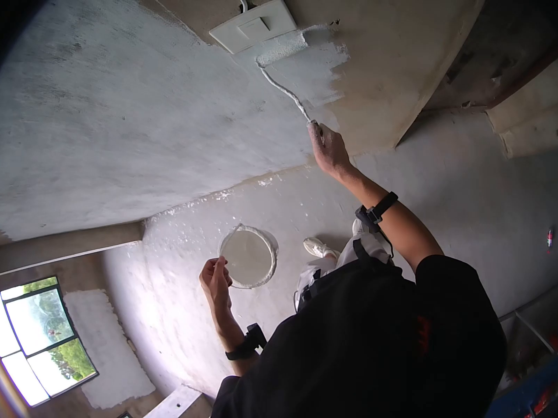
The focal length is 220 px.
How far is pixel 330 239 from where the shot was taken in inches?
55.91

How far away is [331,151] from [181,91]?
13.63 inches

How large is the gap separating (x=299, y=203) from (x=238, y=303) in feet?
3.262

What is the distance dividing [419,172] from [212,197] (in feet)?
5.452

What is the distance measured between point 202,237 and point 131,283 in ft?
5.562

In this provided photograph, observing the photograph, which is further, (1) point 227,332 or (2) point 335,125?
(2) point 335,125

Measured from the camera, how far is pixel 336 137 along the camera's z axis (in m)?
0.437

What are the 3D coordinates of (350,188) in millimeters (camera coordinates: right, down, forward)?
(154, -45, 445)

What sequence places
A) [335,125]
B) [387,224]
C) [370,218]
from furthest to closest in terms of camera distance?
[335,125] > [370,218] > [387,224]

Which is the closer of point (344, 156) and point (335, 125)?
point (344, 156)

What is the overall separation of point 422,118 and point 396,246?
1.341 metres

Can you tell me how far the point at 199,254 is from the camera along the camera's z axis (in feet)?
6.419

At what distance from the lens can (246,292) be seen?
1627mm

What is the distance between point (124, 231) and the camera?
2167mm

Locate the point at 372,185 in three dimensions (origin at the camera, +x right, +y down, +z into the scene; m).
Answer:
(0.195, -0.050, 0.418)

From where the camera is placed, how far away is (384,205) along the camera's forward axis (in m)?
0.400

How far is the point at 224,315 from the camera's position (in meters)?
0.411

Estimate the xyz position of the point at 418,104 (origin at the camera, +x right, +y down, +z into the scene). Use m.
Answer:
(0.506, -0.396, 0.599)

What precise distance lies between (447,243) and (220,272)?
149.8 cm

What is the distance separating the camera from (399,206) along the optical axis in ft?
1.263

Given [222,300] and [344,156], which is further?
[344,156]

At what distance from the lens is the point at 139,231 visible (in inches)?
89.57

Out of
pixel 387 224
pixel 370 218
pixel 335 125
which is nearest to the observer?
pixel 387 224
